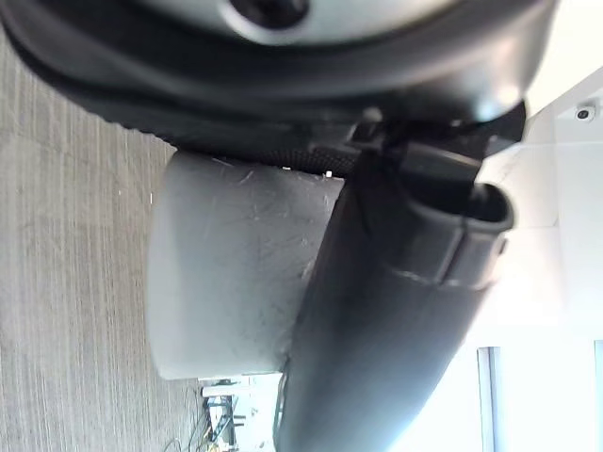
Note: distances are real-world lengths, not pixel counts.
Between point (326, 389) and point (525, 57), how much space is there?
0.08 m

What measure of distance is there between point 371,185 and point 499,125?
0.03 m

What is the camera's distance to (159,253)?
0.343 feet

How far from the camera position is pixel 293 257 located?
0.328 feet

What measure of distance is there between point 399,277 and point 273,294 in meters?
0.05

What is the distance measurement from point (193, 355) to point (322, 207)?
0.242ft

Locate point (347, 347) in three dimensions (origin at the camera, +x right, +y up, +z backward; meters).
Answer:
(0.008, -0.026, -0.067)

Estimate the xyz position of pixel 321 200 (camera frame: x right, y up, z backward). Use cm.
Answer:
(0.3, 1.3, -10.2)

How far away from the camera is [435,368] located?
2.61 inches

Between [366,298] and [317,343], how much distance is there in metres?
0.02

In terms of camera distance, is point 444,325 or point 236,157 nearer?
point 444,325

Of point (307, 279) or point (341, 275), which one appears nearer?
point (341, 275)

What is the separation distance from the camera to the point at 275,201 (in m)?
0.10

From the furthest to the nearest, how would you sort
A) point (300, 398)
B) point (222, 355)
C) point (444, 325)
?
point (222, 355), point (300, 398), point (444, 325)

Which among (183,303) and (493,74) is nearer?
(493,74)

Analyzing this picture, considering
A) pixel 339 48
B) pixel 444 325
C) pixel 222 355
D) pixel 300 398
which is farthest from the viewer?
pixel 222 355

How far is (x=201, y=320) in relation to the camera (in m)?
0.10

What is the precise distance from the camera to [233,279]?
0.330ft

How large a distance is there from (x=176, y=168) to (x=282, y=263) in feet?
0.18

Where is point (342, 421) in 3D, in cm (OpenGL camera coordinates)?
(0.8, -5.0, -7.7)

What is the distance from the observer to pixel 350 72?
0.130 ft

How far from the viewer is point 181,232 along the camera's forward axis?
10.2 cm

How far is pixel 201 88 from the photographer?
0.134ft
